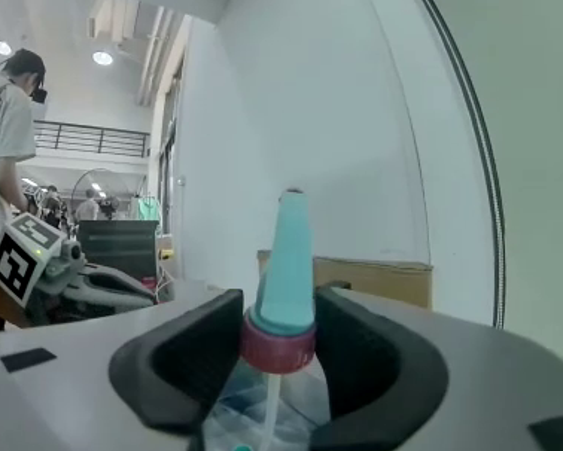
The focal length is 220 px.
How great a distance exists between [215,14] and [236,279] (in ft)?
6.010

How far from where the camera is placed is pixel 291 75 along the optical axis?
0.680 metres

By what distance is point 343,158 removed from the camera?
1.803ft

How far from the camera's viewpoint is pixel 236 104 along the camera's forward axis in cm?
102.7

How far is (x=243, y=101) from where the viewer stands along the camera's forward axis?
96.3cm

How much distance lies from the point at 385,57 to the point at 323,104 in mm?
217

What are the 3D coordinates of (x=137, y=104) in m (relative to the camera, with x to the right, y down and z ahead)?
(-3.854, -3.025, 4.758)

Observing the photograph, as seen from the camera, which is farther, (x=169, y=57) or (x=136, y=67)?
(x=136, y=67)

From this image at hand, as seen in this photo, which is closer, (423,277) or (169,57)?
(423,277)

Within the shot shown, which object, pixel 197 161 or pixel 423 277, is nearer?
pixel 423 277

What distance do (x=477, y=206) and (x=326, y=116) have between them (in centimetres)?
43.8

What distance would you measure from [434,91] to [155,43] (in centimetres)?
534.6

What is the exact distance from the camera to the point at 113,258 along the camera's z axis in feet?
3.998

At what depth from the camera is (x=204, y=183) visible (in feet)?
4.729

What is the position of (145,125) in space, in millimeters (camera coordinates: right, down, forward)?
(-3647, -2501, 4999)

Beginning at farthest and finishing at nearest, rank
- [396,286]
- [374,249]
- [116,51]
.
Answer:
[116,51]
[374,249]
[396,286]

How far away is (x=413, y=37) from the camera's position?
1.065 ft

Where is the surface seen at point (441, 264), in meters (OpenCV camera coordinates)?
(0.286, 0.080, 0.364)

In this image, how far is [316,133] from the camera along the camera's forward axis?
0.615 meters

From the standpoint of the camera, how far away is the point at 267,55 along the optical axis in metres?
0.785

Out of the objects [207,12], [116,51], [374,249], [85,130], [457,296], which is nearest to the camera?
[457,296]

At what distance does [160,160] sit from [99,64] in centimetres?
315.1

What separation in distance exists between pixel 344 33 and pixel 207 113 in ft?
3.863
